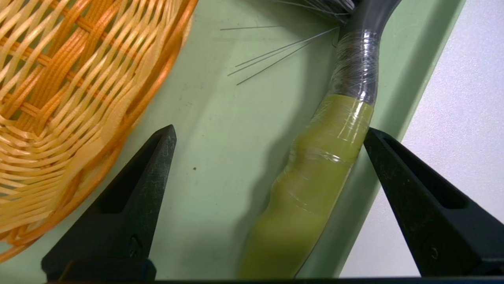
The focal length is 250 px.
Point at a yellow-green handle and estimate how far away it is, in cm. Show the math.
Location: (289, 226)
Edge pixels: (277, 178), (334, 204)
Apparent size = sqrt((334 - 277)^2 + (204 - 178)^2) = 63 px
Physical size: about 2.6 cm
Distance = focal length * physical size / apparent size = 250 * 2.6 / 63 = 10.3 cm
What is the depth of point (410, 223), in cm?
8.8
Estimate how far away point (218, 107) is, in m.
0.129
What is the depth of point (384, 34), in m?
0.134
